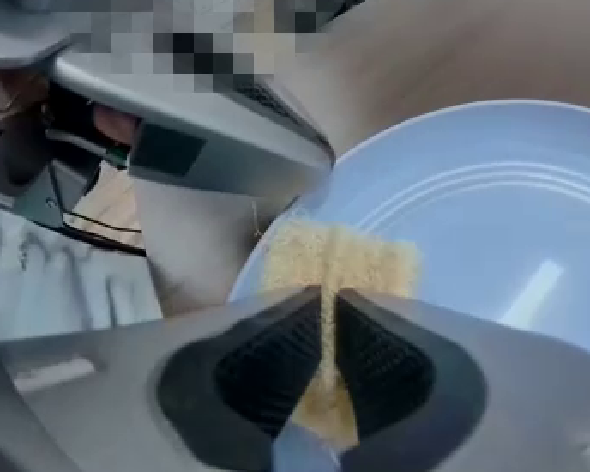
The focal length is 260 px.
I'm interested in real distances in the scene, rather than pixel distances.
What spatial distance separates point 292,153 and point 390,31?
25.1 centimetres

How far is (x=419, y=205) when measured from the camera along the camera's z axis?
127mm

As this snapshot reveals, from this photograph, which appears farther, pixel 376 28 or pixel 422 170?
pixel 376 28

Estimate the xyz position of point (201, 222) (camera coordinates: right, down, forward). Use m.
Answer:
(-0.073, -0.009, 0.204)

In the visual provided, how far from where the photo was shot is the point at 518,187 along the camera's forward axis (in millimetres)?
105

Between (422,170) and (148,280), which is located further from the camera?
(148,280)

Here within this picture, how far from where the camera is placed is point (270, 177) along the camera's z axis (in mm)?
99

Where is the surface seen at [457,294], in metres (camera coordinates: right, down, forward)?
(0.074, 0.031, 0.113)

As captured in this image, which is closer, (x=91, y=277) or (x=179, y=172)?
(x=179, y=172)

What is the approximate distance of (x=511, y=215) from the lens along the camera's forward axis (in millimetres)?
107

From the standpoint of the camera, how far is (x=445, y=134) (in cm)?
11.1

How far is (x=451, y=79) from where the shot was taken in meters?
0.163

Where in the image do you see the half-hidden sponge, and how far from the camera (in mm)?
(345, 256), 131 mm

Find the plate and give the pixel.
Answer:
(577, 241)

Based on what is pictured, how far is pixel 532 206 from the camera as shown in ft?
0.334

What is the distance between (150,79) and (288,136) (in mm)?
52

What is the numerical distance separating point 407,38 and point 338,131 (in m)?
0.147

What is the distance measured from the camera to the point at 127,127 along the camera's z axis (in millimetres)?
71

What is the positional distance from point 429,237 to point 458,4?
1.030ft
